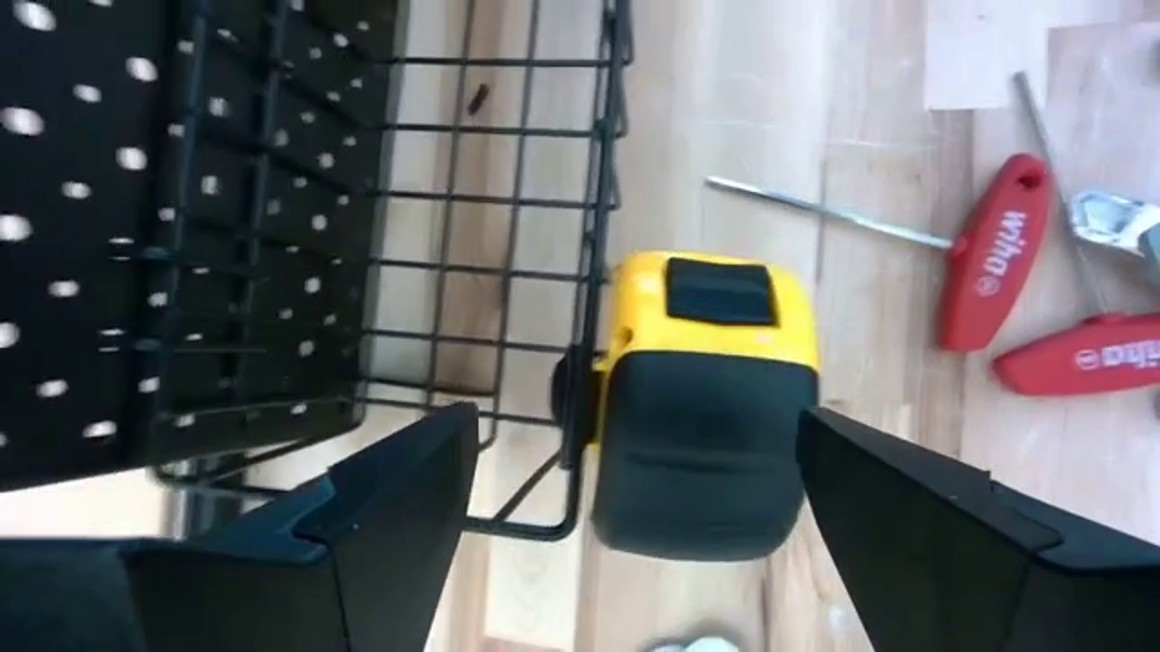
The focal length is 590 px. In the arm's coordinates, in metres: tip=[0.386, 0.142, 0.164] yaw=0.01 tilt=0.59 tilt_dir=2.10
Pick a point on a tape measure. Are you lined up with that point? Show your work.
Tape measure: at (704, 399)
Going straight down, the gripper lands at: (660, 432)
Offset right in the image ≈ 0.010 m
Offset up in the image ≈ 0.007 m
Image right, in the arm's axes = (cos(yaw), sin(yaw)) = (cos(0.01), sin(0.01)) = (1.000, 0.010)
Image up, in the arm's axes = (-sin(yaw), cos(yaw)) = (-0.010, 1.000)
Move = offset right * image right + offset up * image up = 0.010 * (1.000, 0.010) + 0.007 * (-0.010, 1.000) = (0.010, 0.007) m
Target = tip + move = (0.386, 0.142) + (0.010, 0.007) = (0.396, 0.149) m
Distance to move = sqrt(0.010^2 + 0.007^2) = 0.012 m
Lined up (within 0.02 m)? 0.012 < 0.02, so yes
